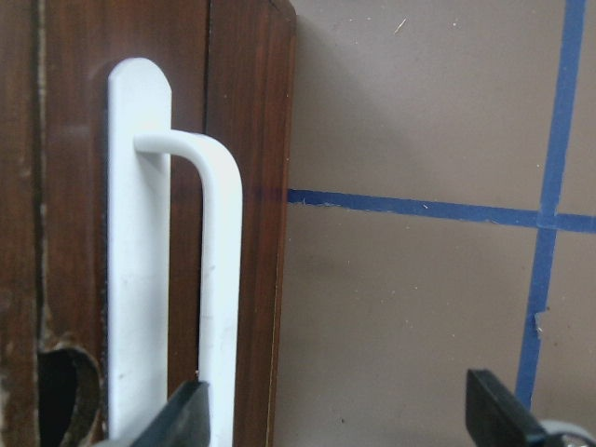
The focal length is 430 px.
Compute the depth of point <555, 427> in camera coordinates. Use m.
about 0.258 meters
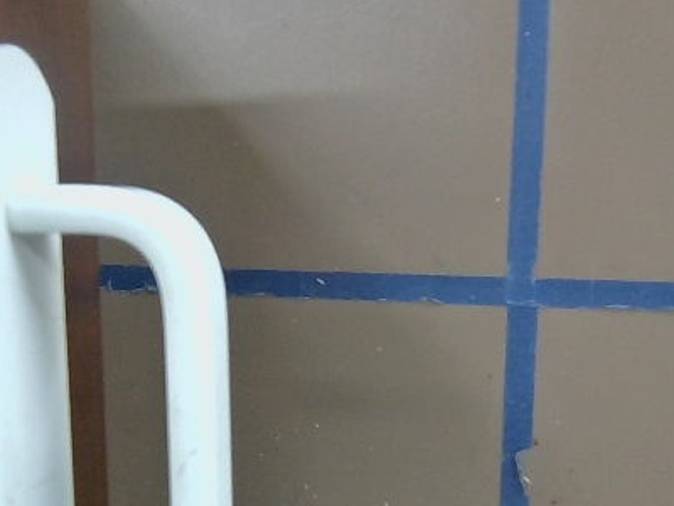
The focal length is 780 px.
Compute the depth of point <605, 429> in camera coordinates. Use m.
about 0.268 meters
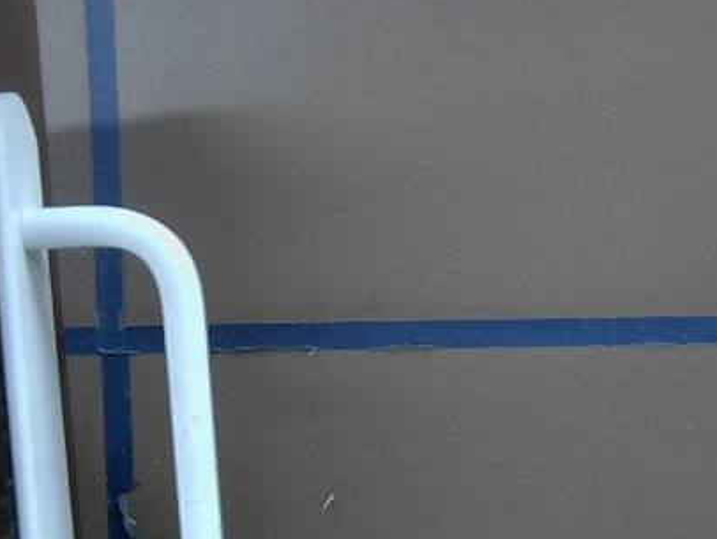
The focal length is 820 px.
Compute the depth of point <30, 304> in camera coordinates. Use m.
about 0.141 meters
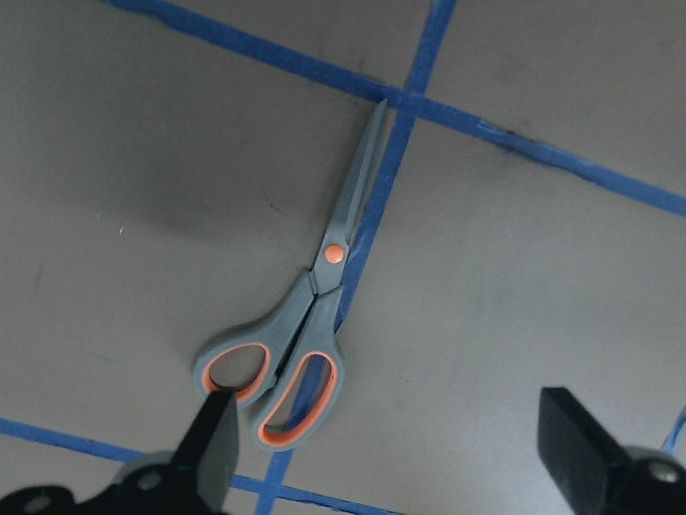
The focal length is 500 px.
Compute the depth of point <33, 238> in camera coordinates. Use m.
about 0.255 meters
